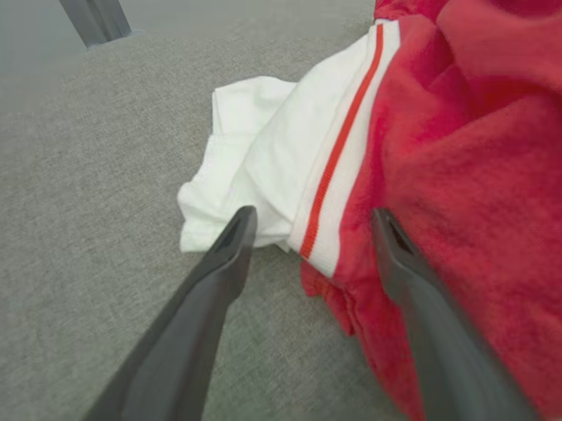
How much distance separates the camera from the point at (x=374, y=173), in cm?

10.8

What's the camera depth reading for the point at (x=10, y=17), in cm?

38.6

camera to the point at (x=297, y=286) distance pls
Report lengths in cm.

11.6

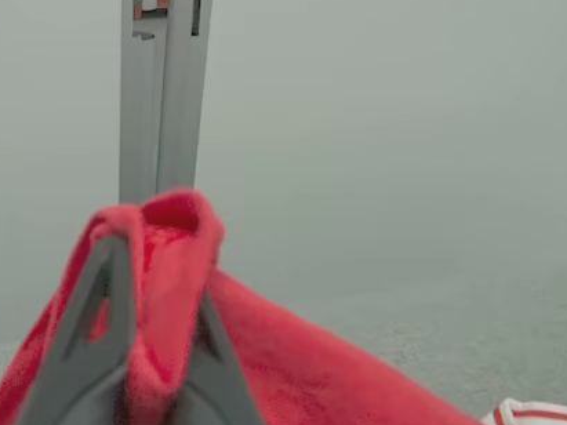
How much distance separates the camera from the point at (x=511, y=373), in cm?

40.3

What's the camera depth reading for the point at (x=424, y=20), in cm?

69.6

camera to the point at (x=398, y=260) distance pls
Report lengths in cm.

84.2

